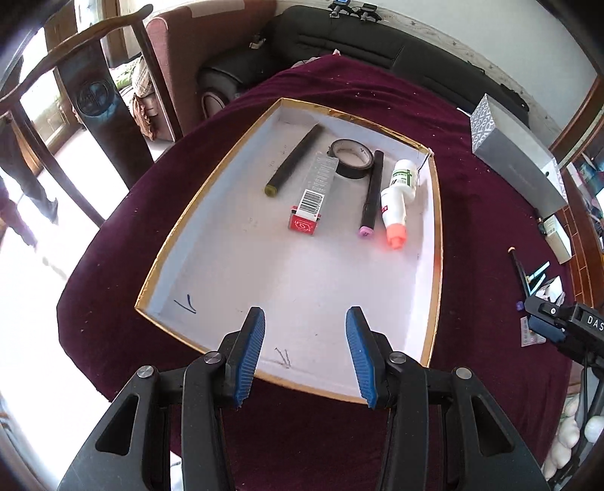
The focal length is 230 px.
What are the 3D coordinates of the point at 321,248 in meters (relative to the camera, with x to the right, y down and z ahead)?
(0.017, -0.006, 0.219)

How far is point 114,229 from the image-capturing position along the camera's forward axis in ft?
0.63

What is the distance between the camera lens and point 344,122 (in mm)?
276

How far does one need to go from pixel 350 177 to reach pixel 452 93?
133.9 cm

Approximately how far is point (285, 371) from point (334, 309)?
0.07m

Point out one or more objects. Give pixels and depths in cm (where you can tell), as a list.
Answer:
- orange cap (396, 235): 21.7 cm
- wooden chair (87, 98)
- black marker (292, 162): 24.8 cm
- purple-capped marker (372, 196): 24.2 cm
- dark sofa (339, 34)
- red-ended carton (311, 196): 21.1 cm

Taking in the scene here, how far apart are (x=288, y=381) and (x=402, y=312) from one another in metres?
0.13

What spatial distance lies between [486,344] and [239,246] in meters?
0.30

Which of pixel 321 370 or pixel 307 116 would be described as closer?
pixel 321 370

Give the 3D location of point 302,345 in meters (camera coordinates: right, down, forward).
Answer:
(-0.001, 0.074, 0.180)

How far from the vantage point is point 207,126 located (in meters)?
0.27

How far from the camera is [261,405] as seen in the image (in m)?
0.15

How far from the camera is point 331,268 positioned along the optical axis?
21.2cm

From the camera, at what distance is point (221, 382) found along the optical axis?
6.7 centimetres

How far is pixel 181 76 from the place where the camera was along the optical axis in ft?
2.63

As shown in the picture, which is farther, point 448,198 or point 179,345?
point 448,198

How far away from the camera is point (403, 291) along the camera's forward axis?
0.21 metres

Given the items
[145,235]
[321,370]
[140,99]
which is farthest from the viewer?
[140,99]
